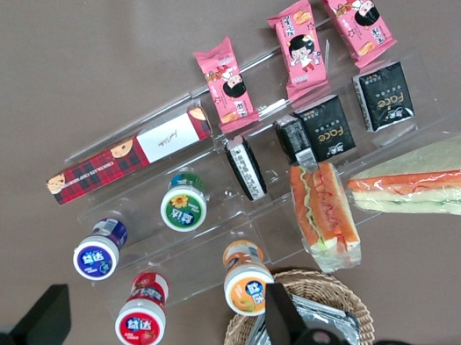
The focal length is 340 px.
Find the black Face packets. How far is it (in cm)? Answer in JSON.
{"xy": [385, 95], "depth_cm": 41.4}
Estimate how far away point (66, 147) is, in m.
0.57
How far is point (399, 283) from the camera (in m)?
0.61
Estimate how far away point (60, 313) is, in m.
0.13
